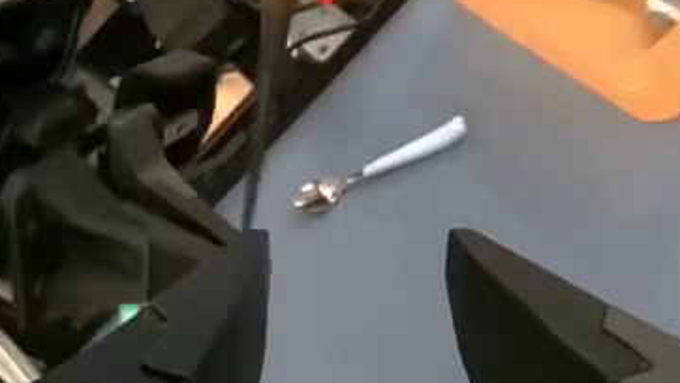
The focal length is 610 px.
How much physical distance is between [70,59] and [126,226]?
0.07 metres

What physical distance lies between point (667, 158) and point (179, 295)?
1.104 ft

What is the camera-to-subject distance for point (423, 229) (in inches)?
16.92

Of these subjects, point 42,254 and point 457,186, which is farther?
point 457,186

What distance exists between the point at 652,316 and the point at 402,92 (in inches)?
10.75

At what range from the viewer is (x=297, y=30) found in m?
0.62

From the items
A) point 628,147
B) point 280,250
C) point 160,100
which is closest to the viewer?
point 160,100

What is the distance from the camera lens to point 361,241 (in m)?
0.46

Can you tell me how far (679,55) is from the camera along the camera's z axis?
0.32 m

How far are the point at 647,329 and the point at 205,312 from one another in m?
0.05

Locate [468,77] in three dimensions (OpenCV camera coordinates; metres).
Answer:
(0.100, -0.089, 0.477)

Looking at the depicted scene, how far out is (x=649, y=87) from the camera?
32.6 cm

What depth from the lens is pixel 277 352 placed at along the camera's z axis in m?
0.46

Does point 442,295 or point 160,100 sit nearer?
point 160,100

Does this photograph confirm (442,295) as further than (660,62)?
Yes

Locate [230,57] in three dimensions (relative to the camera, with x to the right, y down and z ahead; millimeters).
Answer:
(-98, -119, 532)

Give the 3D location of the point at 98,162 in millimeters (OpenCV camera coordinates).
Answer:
(-87, -11, 216)

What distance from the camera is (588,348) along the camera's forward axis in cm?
6.8

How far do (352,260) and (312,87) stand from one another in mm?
209

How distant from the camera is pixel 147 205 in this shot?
0.679 feet

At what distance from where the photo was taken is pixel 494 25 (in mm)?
486

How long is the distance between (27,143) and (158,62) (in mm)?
78

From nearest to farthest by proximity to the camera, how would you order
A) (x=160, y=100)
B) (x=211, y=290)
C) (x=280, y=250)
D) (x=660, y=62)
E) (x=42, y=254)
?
(x=211, y=290), (x=42, y=254), (x=160, y=100), (x=660, y=62), (x=280, y=250)
